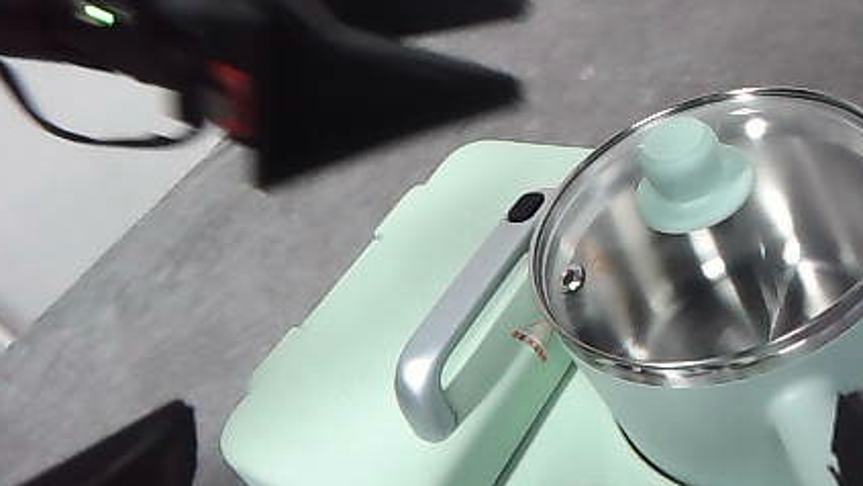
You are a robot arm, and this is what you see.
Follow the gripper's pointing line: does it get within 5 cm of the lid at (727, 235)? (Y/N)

N

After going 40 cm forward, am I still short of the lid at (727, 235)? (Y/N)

N

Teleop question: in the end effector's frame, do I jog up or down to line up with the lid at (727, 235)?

down

